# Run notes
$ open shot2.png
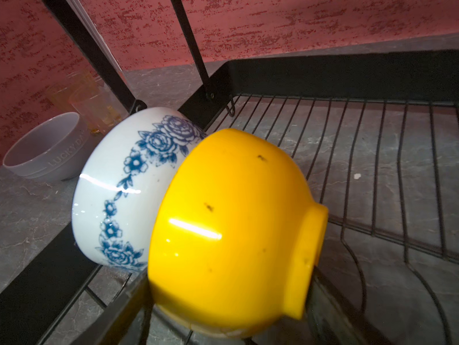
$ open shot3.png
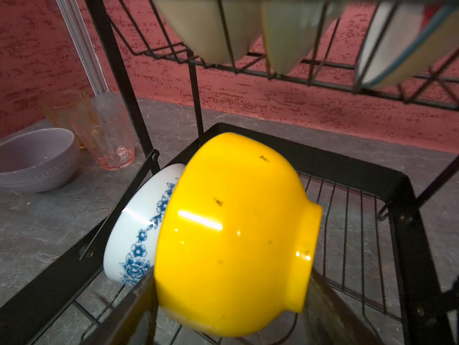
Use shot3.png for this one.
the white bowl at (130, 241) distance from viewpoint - 143 mm
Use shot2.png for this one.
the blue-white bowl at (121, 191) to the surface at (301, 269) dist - 90 mm
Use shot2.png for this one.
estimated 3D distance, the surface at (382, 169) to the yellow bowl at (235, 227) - 185 mm
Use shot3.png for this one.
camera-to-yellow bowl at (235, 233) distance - 76 mm
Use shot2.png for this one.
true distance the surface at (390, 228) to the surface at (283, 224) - 138 mm
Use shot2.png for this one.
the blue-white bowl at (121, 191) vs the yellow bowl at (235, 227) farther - The blue-white bowl
